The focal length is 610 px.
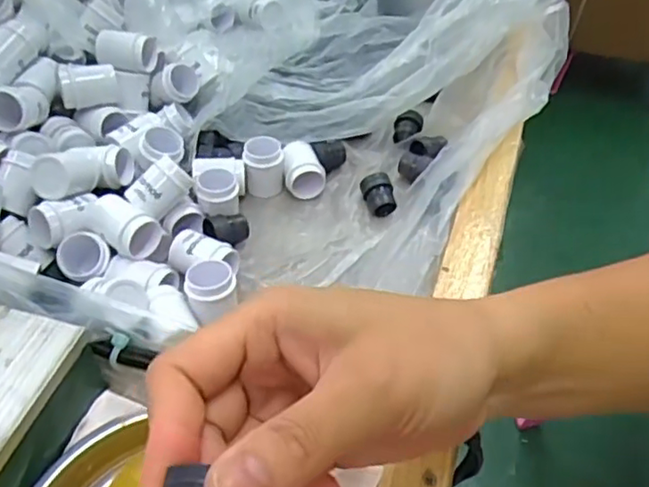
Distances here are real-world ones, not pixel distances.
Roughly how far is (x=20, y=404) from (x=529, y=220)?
1230 millimetres

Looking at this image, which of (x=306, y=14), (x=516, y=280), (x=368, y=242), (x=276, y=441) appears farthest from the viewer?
(x=516, y=280)

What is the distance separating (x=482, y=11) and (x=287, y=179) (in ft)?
0.59

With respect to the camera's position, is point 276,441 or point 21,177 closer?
point 276,441

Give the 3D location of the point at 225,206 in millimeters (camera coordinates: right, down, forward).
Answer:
(-62, -23, 381)

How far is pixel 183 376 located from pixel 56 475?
4.70 inches

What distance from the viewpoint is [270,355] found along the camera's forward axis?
0.640ft

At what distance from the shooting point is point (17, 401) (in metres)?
0.25

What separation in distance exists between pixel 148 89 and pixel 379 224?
18.6 centimetres

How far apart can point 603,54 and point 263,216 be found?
1394mm

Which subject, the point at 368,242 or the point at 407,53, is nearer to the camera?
the point at 368,242

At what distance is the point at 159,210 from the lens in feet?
1.16

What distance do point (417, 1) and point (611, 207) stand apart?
43.11 inches

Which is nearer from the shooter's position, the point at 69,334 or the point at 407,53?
the point at 69,334

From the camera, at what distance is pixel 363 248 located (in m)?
0.38

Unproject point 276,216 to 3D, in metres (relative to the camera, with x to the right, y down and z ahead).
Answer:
(-0.032, -0.018, 0.406)

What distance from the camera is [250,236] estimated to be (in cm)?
38.9

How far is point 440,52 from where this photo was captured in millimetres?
449

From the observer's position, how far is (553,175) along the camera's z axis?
1338 millimetres

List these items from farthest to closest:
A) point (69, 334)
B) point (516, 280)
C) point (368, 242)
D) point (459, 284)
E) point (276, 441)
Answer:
point (516, 280) > point (368, 242) > point (459, 284) > point (69, 334) > point (276, 441)

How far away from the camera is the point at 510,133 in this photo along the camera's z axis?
416mm

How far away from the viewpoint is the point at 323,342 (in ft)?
0.62

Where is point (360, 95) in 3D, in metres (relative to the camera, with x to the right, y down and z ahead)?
(0.025, -0.102, 0.424)
